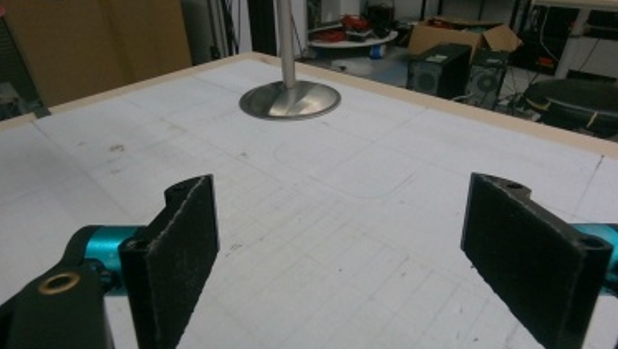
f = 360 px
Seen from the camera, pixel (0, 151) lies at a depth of 42.7 centimetres.
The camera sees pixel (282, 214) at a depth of 31.3 centimetres.
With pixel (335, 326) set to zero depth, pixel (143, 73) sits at 168.2 centimetres.
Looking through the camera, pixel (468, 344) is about 20.9 centimetres away.
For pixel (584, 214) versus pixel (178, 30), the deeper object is pixel (178, 30).
